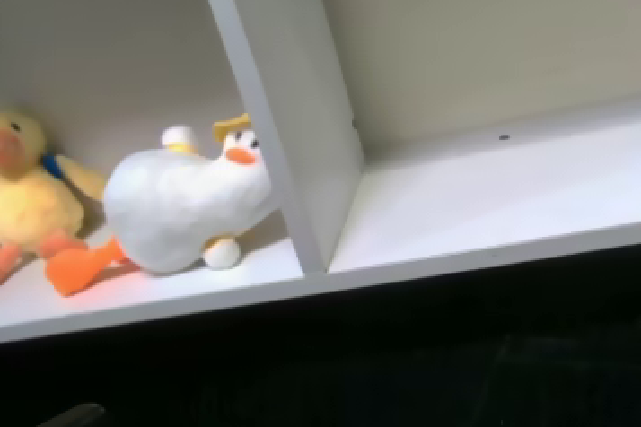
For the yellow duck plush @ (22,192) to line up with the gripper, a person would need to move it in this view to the right.
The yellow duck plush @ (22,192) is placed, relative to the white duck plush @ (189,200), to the left in this shot.
